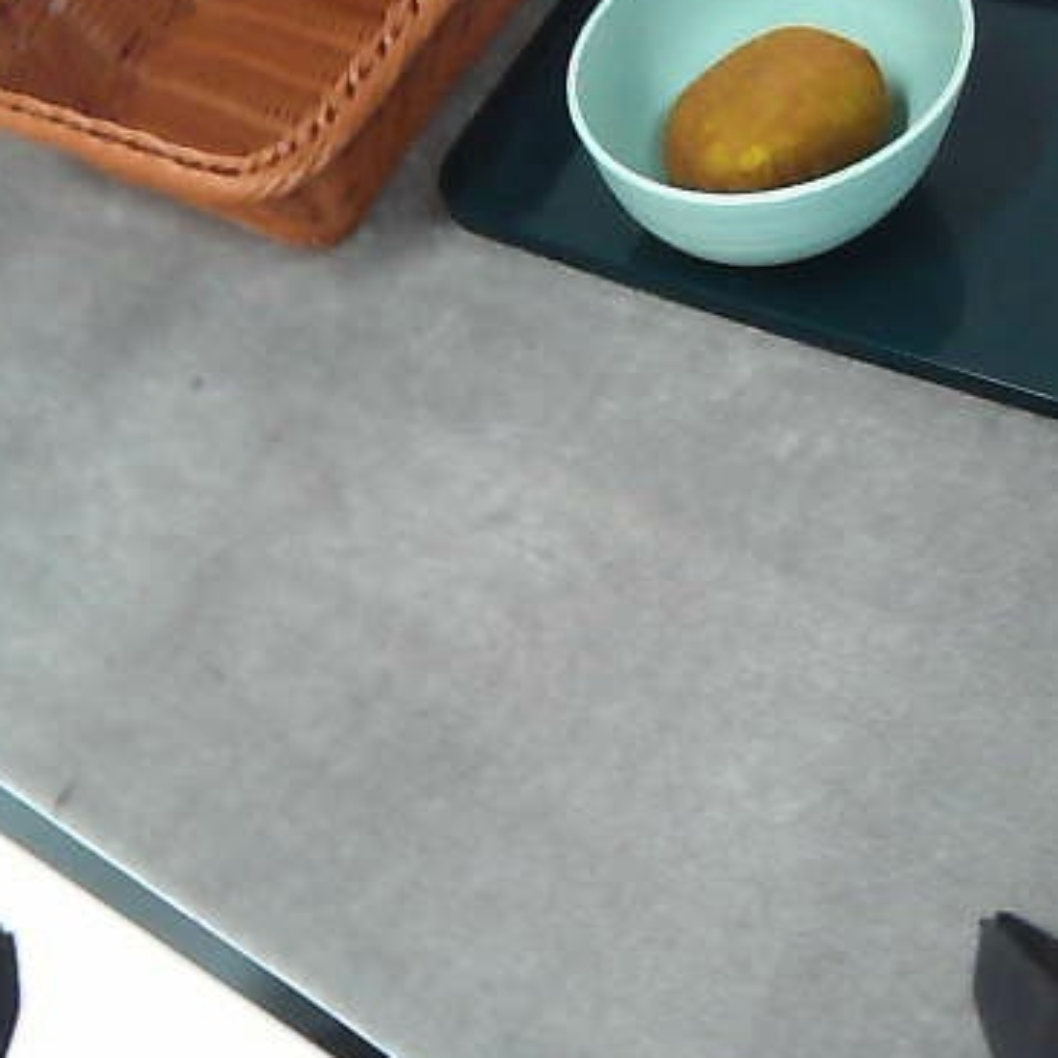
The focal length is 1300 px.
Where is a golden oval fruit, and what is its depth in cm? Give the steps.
Position in the image: (779, 108)
Opposite edges: (663, 147), (882, 74)
Span in pixels = √((882 - 663)² + (147 - 74)²) = 231 px
Real span ≈ 6.8 cm
Distance = focal length × real span / span in pixels = 1300 × 6.8 / 231 = 38.3 cm
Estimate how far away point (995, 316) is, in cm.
39.7
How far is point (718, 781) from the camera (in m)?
0.361
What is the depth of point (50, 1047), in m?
0.379
